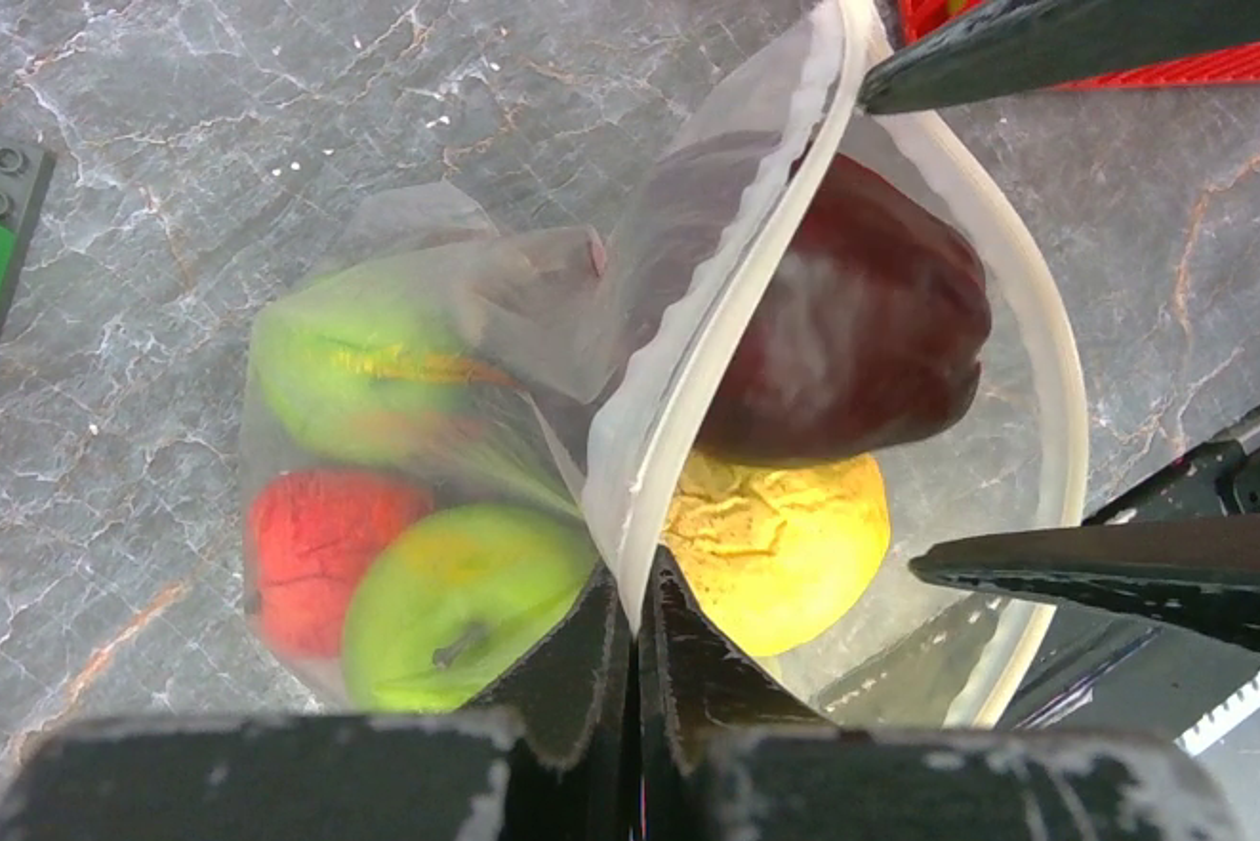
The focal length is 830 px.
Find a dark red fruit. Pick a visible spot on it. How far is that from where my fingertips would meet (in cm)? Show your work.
Where the fingertips would meet: at (636, 563), depth ≈ 14.9 cm
Dark red fruit: at (851, 376), depth ≈ 16.5 cm
Forward = object depth − fingertip depth = 16.5 − 14.9 = 1.6 cm
Right of the fingertips ≈ 4.3 cm
Down from the fingertips ≈ -3.5 cm
Distance = √(forward² + right² + down²) = √(1.6² + 4.3² + (-3.5)²) = 5.8 cm
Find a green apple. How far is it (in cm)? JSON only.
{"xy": [469, 590], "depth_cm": 21.6}
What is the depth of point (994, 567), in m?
0.14
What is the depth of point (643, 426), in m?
0.12
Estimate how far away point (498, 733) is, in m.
0.03
